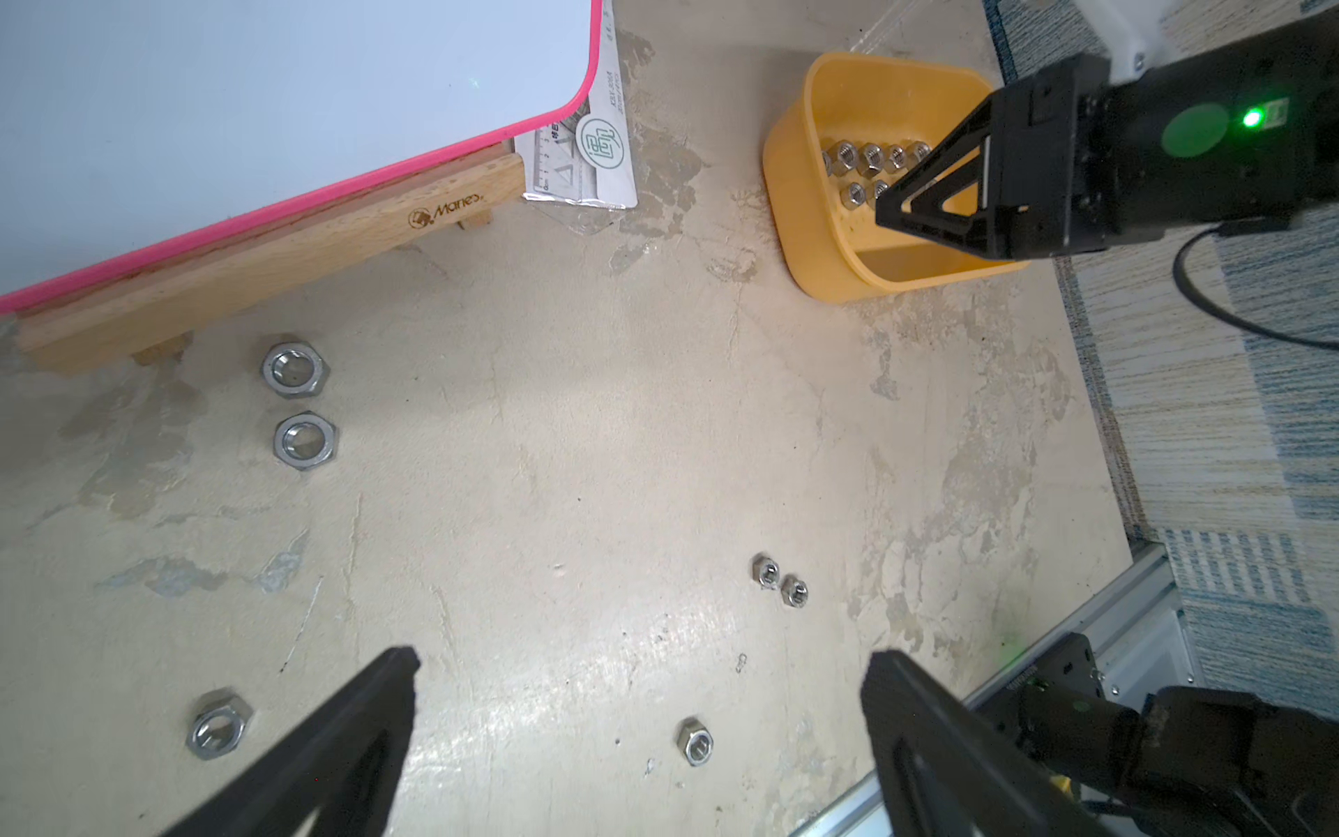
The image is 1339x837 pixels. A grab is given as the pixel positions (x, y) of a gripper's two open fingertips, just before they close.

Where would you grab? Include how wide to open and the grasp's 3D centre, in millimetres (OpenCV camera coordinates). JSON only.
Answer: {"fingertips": [[257, 412], [338, 335]], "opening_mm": 47, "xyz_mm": [-169, -15, 226]}

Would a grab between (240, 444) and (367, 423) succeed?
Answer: Yes

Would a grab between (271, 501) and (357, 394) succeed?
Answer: Yes

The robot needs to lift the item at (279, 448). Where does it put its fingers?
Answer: [[257, 414], [358, 468]]

